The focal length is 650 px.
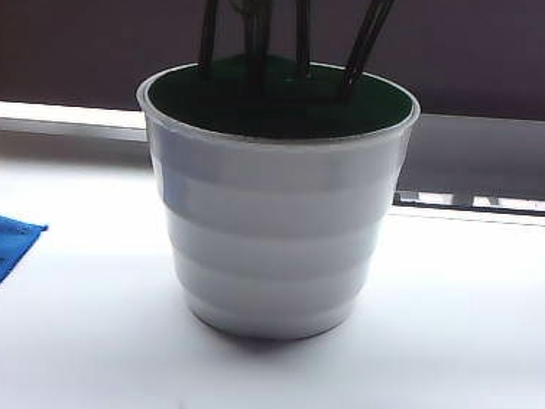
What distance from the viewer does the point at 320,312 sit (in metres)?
0.38

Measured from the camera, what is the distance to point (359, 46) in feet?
1.18

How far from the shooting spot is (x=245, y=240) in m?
0.34

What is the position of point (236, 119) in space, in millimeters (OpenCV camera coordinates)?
(-21, -50, 382)

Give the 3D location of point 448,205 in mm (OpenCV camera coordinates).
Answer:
(155, 1, 571)

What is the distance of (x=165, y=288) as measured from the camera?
43.3cm

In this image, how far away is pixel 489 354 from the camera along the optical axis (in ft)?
1.25

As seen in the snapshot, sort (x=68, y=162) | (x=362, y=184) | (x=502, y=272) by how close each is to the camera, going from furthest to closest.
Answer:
(x=68, y=162) > (x=502, y=272) > (x=362, y=184)

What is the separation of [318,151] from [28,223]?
0.28m

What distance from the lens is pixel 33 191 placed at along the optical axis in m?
0.56

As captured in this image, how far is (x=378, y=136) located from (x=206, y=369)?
15.6 centimetres

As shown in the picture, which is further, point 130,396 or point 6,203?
point 6,203

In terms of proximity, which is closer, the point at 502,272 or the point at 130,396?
the point at 130,396

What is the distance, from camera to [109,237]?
0.49 metres

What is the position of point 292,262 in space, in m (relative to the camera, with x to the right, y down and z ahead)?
(0.011, 0.031, 0.350)

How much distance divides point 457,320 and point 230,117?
0.19 m

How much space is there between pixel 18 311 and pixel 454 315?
0.27m

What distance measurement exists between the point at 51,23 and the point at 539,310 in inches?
20.55

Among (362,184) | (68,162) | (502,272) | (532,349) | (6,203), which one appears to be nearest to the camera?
(362,184)

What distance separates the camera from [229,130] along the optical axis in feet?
1.23

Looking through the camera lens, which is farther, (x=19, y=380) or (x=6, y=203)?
(x=6, y=203)

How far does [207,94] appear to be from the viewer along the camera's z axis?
394mm

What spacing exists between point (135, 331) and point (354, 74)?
0.644 ft
